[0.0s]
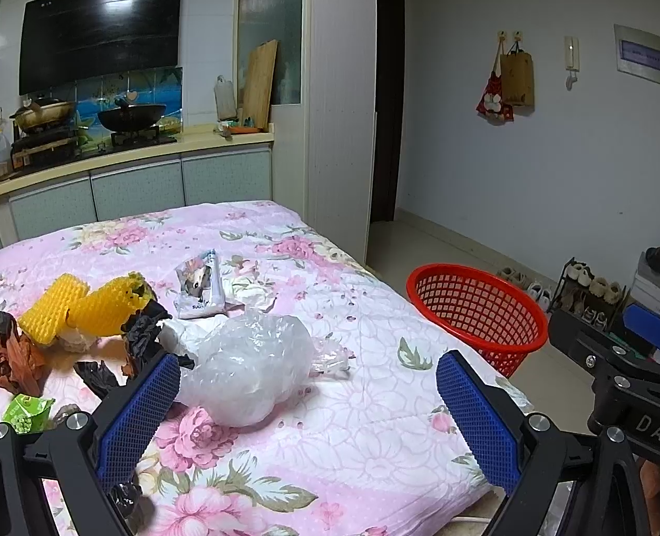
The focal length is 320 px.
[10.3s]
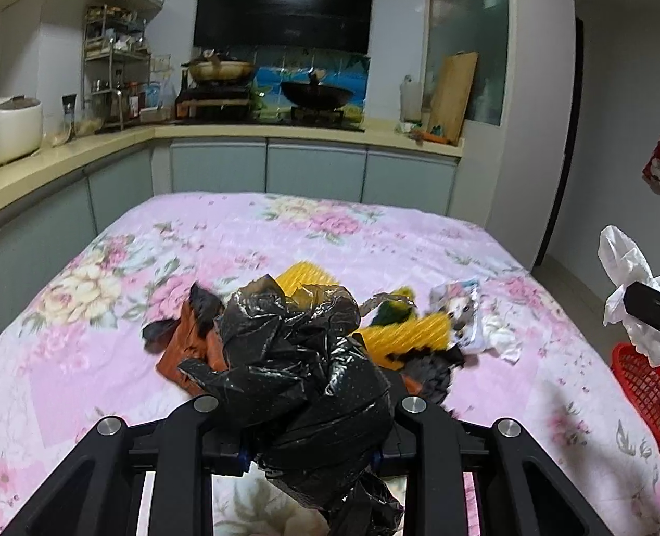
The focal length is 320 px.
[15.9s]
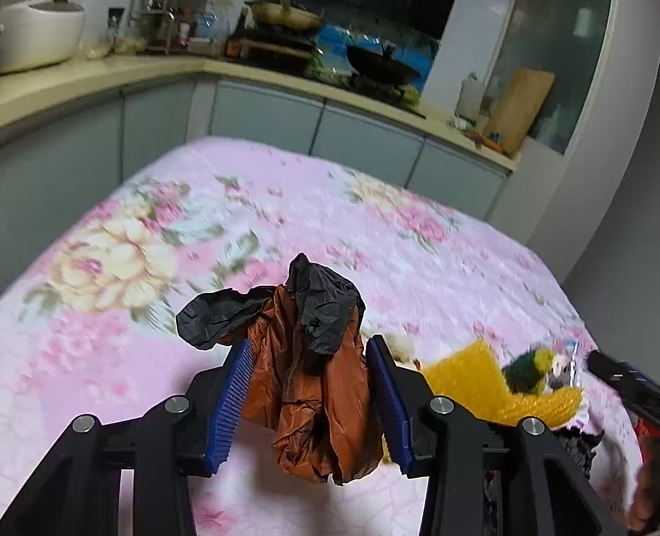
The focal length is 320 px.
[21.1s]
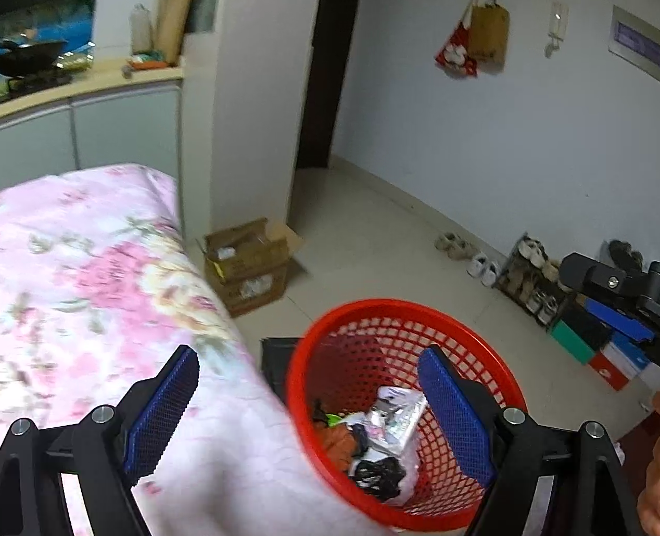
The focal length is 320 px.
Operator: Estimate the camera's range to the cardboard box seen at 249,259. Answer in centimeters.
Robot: 98.5 cm
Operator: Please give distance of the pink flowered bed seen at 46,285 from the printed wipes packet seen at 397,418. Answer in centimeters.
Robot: 34.3 cm
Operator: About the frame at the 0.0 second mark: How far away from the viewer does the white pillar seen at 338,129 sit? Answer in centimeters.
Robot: 108.3 cm
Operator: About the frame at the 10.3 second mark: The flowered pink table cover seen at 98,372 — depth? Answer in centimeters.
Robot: 19.3 cm
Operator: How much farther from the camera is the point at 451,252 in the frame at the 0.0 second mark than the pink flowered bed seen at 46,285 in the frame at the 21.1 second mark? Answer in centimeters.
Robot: 195.7 cm
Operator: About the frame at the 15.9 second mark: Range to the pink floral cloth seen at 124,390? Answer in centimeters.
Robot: 13.8 cm
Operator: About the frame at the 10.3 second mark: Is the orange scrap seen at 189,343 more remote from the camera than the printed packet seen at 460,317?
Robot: no
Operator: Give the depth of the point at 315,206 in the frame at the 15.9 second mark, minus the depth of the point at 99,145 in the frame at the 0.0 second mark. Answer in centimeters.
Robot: -75.8 cm
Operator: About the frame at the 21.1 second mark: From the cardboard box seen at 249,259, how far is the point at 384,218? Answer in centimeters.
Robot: 109.4 cm
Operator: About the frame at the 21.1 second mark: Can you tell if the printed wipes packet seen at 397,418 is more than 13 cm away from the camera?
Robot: yes
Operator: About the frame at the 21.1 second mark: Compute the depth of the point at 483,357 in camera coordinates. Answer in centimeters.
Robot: 27.2 cm
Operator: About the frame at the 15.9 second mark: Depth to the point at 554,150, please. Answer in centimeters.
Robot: 83.0 cm
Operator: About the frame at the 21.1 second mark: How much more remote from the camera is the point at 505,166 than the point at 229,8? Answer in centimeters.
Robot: 91.1 cm
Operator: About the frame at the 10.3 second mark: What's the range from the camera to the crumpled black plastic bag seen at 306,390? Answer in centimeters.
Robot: 7.1 cm
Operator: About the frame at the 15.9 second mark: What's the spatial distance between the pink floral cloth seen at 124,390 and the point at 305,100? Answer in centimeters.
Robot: 99.8 cm
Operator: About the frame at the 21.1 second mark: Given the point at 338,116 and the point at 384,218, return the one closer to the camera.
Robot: the point at 384,218
